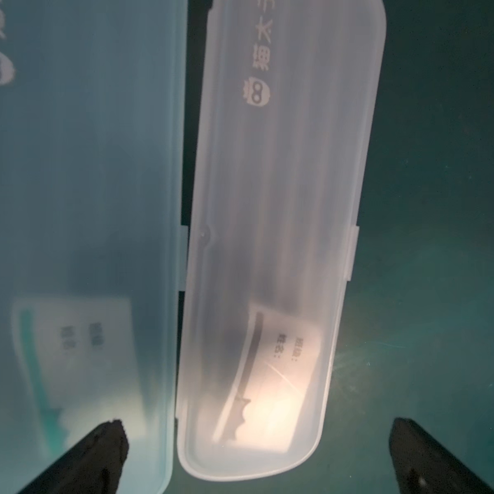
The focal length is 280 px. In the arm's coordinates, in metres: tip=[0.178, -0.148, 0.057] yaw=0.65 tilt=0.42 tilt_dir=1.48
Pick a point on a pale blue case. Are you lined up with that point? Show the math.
Pale blue case: pixel (61, 192)
Where the gripper would land: (239, 366)
Error right in the image ≈ -0.061 m
Error up in the image ≈ 0.073 m
Image right, in the arm's axes = (cos(yaw), sin(yaw)) = (cos(0.65), sin(0.65)) = (0.796, 0.605)
Image up, in the arm's axes = (-sin(yaw), cos(yaw)) = (-0.605, 0.796)
Move = error right · image right + error up · image up = -0.061 · (0.796, 0.605) + 0.073 · (-0.605, 0.796) = (-0.093, 0.021) m
Goal = tip + move = (0.178, -0.148) + (-0.093, 0.021) = (0.085, -0.127) m
Length of the move = √((-0.093)² + 0.021²) = 0.095 m
Lined up (within 0.02 m)? 0.095 ≥ 0.02, so no
